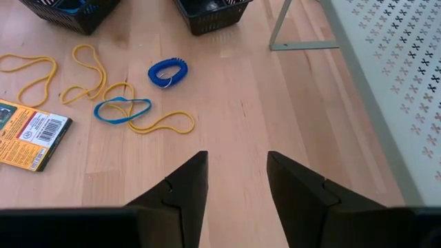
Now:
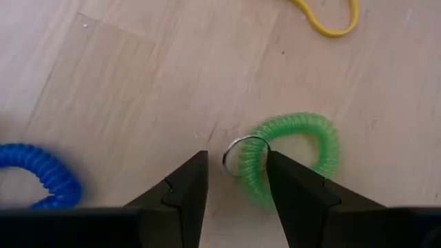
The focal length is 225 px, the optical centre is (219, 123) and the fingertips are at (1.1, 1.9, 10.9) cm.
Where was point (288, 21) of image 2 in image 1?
[168, 135]
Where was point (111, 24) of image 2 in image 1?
[99, 171]
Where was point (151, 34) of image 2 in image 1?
[116, 167]
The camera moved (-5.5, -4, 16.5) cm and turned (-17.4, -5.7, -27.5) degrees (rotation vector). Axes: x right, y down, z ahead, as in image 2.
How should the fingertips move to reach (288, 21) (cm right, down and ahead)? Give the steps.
Match in image 1: (168, 135)
Lens distortion: small
With the camera's turn undone = (168, 135) rotated by (17.4, 5.7, 27.5) degrees = (205, 48)
Parallax in x = 205 - 288 = -83 px
Pixels from centre = 205 - 219 = -14 px
Depth = (focal length × move right - pixels from centre × move ahead) / parallax = (225 × (-5.5) - (-14) × 16.5) / (-83) = (-1237.5 - (-231)) / (-83) = -1006.5 / (-83) = 12.1 cm
Right of the camera = (x - centre x) × depth / focal length = (288 - 219) × 12.1 / 225 = 3.7 cm
Down from the camera = (y - centre y) × depth / focal length = (21 - 123) × 12.1 / 225 = -5.5 cm
From the fingertips = (right, down, depth) - fingertips = (3.7, -5.5, 12.1) - (1.1, 1.9, 10.9) = (2.6, -7.4, 1.2) cm
Is that point where the fingertips would close? no
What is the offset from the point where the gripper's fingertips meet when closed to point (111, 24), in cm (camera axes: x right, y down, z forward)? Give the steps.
Match in image 1: (99, 171)
Lens distortion: small
With the camera's turn undone = (99, 171) rotated by (17.4, 5.7, 27.5) degrees = (132, 50)
Parallax in y = 50 - 24 = 26 px
Pixels from centre = 50 - 123 = -73 px
Depth = (focal length × move down - pixels from centre × move ahead) / parallax = (225 × (-4) - (-73) × 16.5) / 26 = (-900 - (-1204.5)) / 26 = 304.5 / 26 = 11.7 cm
Right of the camera = (x - centre x) × depth / focal length = (111 - 219) × 11.7 / 225 = -5.6 cm
Down from the camera = (y - centre y) × depth / focal length = (24 - 123) × 11.7 / 225 = -5.1 cm
From the fingertips = (right, down, depth) - fingertips = (-5.6, -5.1, 11.7) - (1.1, 1.9, 10.9) = (-6.7, -7.0, 0.8) cm
Is that point where the fingertips would close? no
